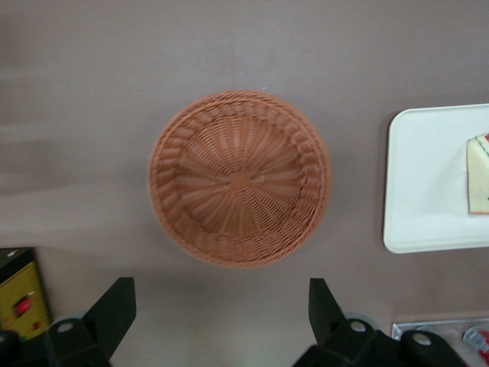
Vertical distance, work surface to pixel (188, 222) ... 0.9 inches.
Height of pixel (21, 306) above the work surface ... 2.6 inches.
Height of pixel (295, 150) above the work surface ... 0.6 inches.
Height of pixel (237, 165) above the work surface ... 0.6 inches.
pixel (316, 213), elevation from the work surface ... 2.2 inches.
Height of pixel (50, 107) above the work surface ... 0.0 inches.
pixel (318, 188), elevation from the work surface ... 1.9 inches.
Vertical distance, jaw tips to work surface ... 14.5 inches.
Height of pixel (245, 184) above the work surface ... 0.6 inches.
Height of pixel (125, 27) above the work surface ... 0.0 inches.
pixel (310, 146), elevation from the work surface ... 2.0 inches.
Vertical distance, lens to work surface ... 20.2 inches.
